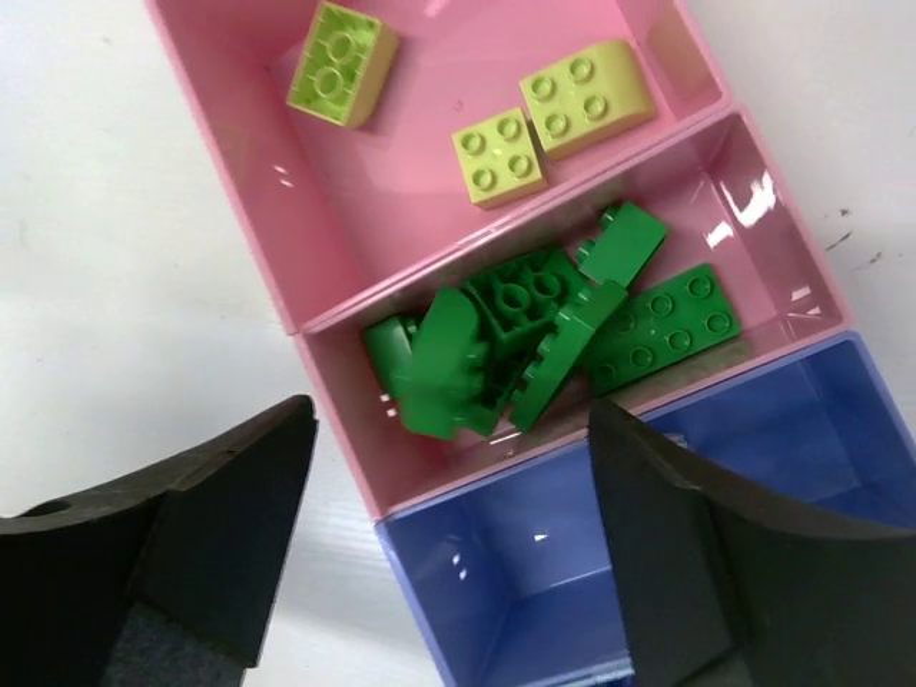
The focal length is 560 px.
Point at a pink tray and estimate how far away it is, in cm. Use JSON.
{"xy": [361, 221], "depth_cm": 27.0}
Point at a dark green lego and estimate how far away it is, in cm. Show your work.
Position in the image: (631, 236)
Endpoints: (595, 281), (644, 212)
Size in pixels = √((644 - 595)² + (281 - 212)²) = 85 px
Actual size ≈ 3.1 cm
Distance = focal length · actual size / size in pixels = 560 · 3.1 / 85 = 20.4 cm
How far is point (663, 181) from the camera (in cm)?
21.1
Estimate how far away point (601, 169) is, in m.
0.176
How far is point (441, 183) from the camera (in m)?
0.259
